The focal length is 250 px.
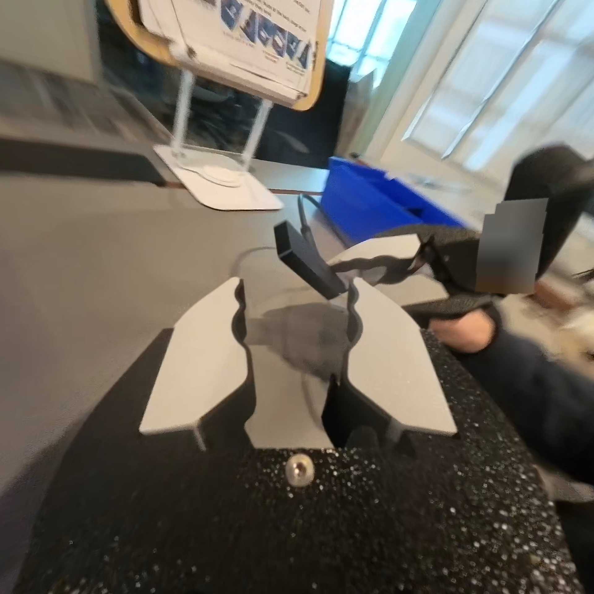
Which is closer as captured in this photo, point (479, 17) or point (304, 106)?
point (304, 106)

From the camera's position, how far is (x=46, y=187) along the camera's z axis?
0.28 metres

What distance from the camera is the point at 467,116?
130.15 inches

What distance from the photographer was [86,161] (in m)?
0.35

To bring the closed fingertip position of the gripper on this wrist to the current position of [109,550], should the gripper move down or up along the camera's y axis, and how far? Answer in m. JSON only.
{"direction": "down", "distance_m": 0.050}

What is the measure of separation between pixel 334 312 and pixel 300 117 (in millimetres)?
1224

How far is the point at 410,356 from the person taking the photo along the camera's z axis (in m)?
0.08

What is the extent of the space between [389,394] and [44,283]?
27.3cm

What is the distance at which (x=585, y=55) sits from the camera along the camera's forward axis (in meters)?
2.56

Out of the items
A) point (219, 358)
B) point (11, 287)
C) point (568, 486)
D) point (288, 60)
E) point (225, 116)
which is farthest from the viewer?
point (225, 116)

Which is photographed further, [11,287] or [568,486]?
[568,486]

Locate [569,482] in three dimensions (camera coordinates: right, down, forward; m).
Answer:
(0.294, 0.200, 0.269)

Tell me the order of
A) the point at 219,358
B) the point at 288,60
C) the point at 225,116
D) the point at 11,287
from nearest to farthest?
1. the point at 219,358
2. the point at 11,287
3. the point at 288,60
4. the point at 225,116

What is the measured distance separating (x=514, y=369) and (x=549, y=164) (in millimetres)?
212

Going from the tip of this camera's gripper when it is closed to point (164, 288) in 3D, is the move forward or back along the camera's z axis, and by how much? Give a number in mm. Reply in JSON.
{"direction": "forward", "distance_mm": 103}

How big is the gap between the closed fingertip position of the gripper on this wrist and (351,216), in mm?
393

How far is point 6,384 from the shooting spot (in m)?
0.15

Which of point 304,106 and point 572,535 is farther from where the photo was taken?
point 304,106

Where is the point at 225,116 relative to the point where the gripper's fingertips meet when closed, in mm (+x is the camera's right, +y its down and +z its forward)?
(-821, -2072, 2724)

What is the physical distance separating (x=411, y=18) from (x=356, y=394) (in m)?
4.89

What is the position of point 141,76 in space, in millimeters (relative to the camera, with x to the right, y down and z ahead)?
(-1889, -2688, 3034)

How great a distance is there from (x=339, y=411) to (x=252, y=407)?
0.17 m

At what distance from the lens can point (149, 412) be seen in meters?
0.06

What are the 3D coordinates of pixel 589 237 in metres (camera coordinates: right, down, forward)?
(3.197, -0.648, 2.724)

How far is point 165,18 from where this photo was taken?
0.922 feet

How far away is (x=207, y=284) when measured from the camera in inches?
10.78

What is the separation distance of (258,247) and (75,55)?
147.36 inches
